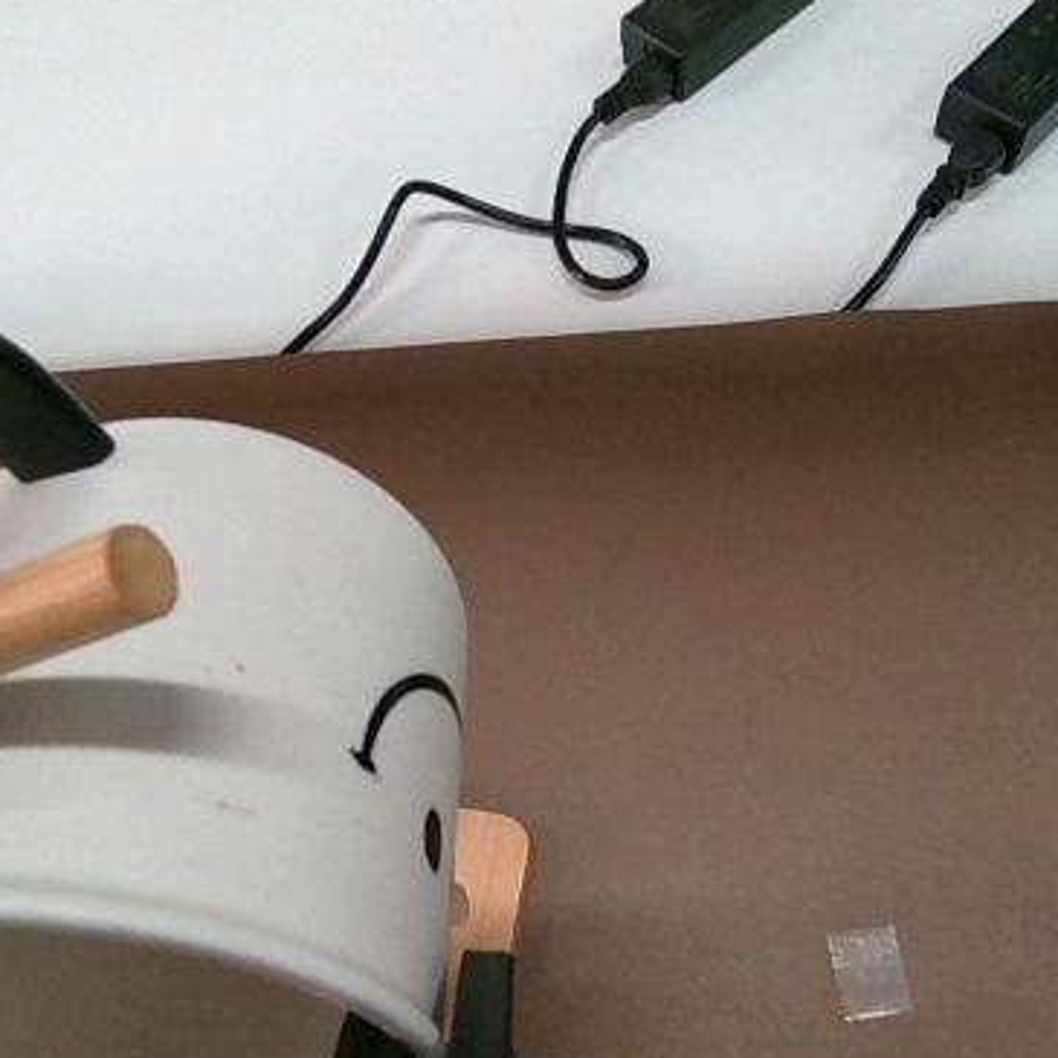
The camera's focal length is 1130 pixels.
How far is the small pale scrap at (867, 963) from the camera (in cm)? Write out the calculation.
Physical size ≈ 2.9 cm
Edges: (860, 932), (880, 1016)
Size in the image = √((880 - 860)² + (1016 - 932)²) = 86 px
Distance = focal length × physical size / size in the image = 1130 × 2.9 / 86 = 38.1 cm
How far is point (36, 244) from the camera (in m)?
0.585
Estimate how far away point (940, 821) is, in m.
0.411
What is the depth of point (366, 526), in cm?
16.6
